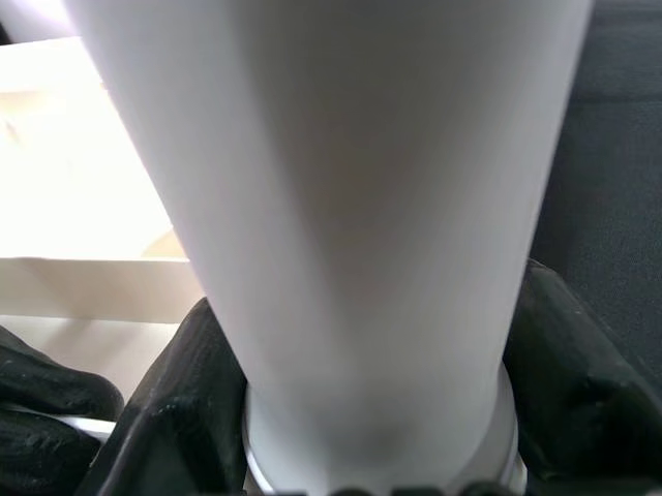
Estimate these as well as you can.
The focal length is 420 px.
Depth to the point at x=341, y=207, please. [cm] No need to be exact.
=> Approximately 5 cm.
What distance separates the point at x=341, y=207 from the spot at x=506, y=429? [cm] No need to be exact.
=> It's about 4 cm.
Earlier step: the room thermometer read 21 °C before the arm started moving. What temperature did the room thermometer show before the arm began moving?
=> It showed 21 °C.
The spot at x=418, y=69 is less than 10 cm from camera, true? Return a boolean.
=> True
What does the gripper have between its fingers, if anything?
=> It seems to be holding a smooth, pale, rounded object that looks like a cup or tube.
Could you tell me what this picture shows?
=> A close-up view of a smooth, pale grey-white object that narrows toward the bottom, between black gripper fingers, with a bright white area on the left and dark fabric-like material on the right.
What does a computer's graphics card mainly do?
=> It mainly processes and produces the images shown on the screen.
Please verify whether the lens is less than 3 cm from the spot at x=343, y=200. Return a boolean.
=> False
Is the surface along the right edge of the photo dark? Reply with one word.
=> Yes
